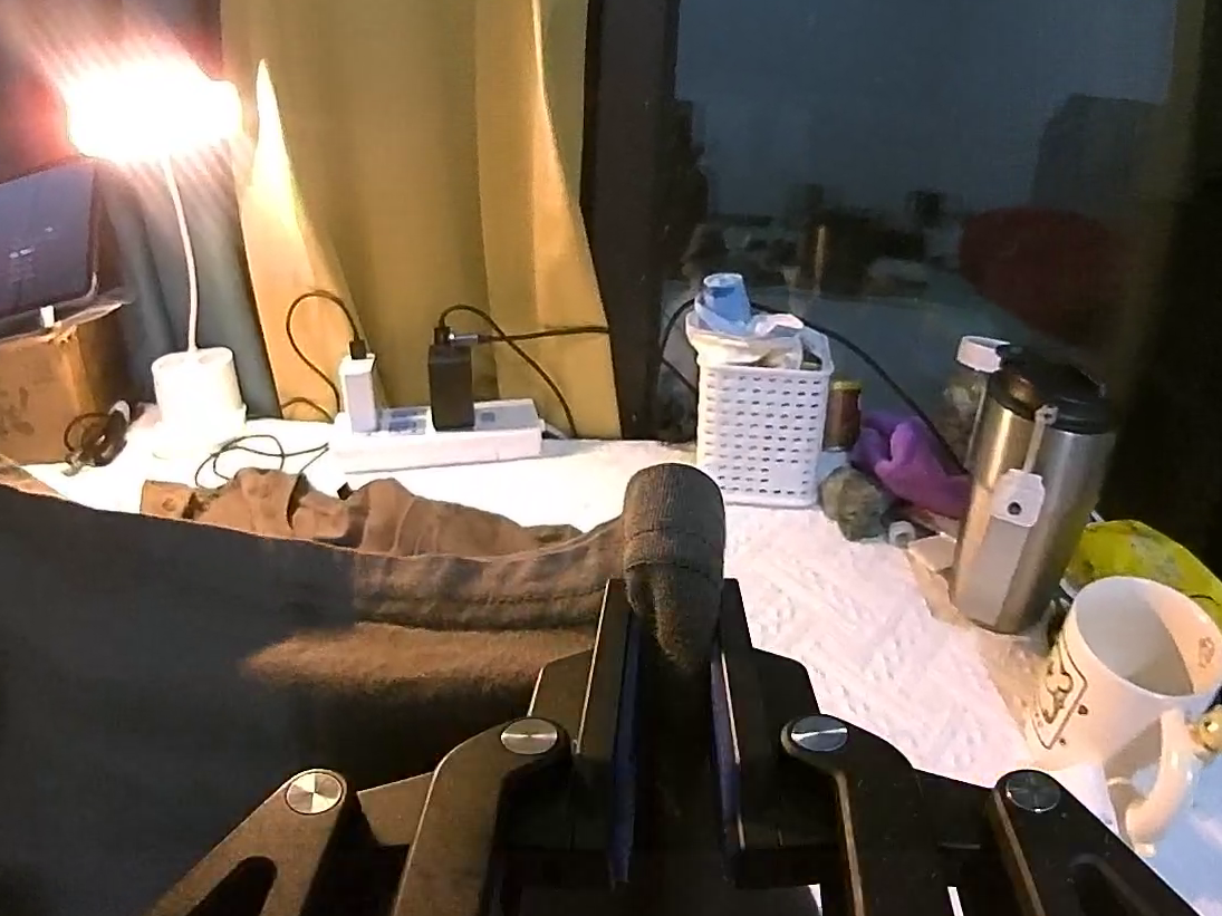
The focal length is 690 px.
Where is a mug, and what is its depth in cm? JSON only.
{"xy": [1136, 658], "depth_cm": 30.7}
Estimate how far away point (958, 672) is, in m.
0.362
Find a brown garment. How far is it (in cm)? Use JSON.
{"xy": [405, 608], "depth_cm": 14.8}
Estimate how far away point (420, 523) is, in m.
0.427
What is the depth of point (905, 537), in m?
0.475
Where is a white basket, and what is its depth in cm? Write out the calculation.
Pixel: (759, 446)
Edge pixels: (761, 504), (765, 368)
Size in the image = √((765 − 761)² + (504 − 368)²) = 136 px
Physical size ≈ 10.6 cm
Depth = focal length × physical size / size in the image = 690 × 10.6 / 136 = 53.8 cm
